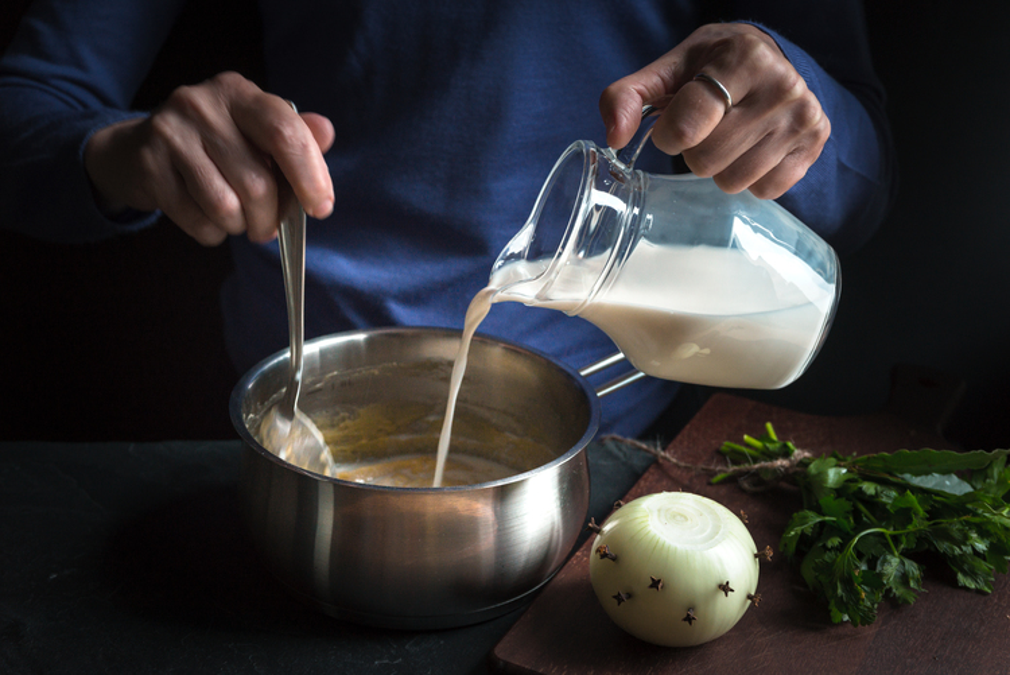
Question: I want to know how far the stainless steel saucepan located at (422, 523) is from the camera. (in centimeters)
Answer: around 44.5 cm

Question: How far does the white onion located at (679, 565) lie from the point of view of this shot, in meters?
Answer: around 0.459 m

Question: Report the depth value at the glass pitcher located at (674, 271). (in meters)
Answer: around 0.502 m

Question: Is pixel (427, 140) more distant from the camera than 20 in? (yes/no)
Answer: yes

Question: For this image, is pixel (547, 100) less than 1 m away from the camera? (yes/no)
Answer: yes

